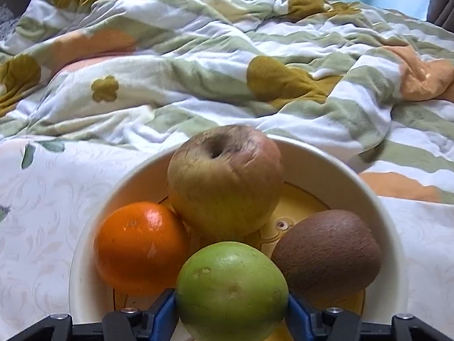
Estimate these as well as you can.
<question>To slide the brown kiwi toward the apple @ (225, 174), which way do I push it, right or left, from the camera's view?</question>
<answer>Left</answer>
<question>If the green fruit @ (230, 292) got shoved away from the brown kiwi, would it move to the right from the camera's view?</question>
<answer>No</answer>
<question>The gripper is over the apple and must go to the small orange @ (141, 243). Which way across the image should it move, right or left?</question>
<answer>Left</answer>
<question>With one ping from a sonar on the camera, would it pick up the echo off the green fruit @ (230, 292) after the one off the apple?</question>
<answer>No</answer>
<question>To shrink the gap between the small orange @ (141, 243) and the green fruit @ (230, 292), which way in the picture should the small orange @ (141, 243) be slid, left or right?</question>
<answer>Right</answer>
